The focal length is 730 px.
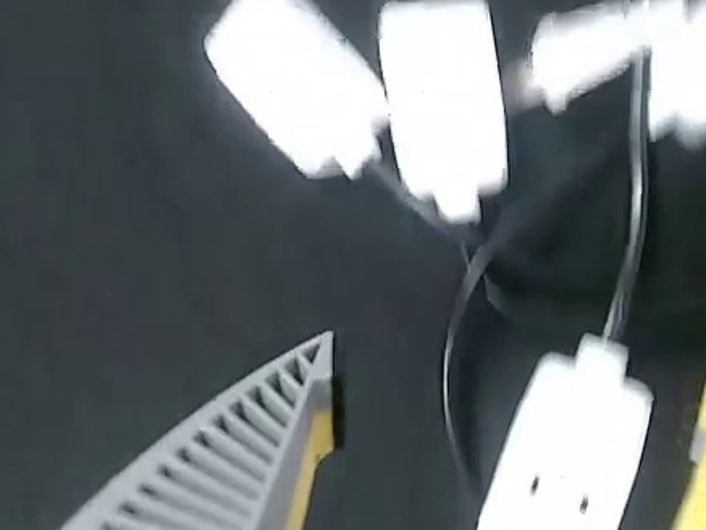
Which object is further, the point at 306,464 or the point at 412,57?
the point at 412,57

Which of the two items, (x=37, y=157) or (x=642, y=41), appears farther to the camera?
(x=37, y=157)

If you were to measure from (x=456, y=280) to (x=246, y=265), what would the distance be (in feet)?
0.20

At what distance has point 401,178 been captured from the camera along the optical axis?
0.638ft

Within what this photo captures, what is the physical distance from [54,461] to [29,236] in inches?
2.60

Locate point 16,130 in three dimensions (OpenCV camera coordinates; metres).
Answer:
(-0.104, -0.042, 0.232)

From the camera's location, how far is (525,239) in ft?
0.66

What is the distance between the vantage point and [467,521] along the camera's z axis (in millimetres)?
192

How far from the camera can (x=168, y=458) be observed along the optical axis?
0.10m

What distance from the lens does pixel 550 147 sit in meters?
0.20

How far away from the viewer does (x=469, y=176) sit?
7.52 inches

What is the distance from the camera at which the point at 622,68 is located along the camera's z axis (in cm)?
20.5

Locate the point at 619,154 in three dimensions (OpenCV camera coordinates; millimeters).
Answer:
(74, -31, 201)

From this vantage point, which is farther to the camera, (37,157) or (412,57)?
(37,157)

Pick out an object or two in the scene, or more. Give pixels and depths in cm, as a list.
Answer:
- white socket (567, 479): 17.1 cm

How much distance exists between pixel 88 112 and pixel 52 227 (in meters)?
0.04

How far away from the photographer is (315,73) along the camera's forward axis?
198 millimetres

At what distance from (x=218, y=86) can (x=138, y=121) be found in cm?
2.7
